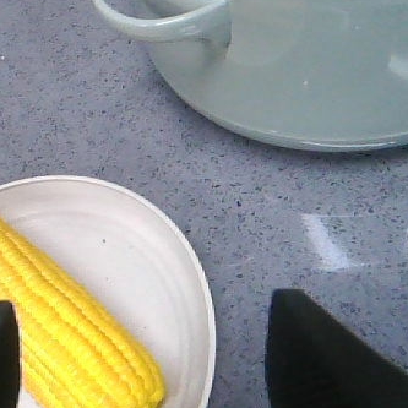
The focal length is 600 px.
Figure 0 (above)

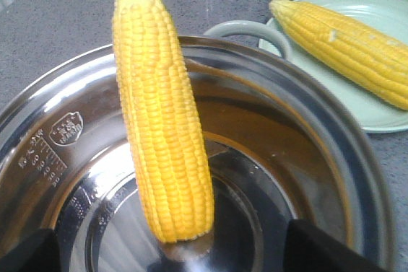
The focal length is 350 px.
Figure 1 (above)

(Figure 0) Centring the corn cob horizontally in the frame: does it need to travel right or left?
right
